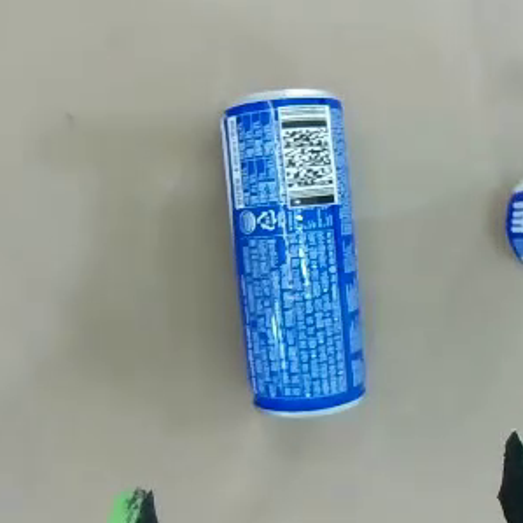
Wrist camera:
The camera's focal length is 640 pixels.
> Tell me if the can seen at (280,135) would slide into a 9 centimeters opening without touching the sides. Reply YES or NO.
YES.
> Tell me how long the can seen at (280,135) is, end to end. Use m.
About 0.130 meters.
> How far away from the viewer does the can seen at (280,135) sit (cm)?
About 23.8 centimeters.
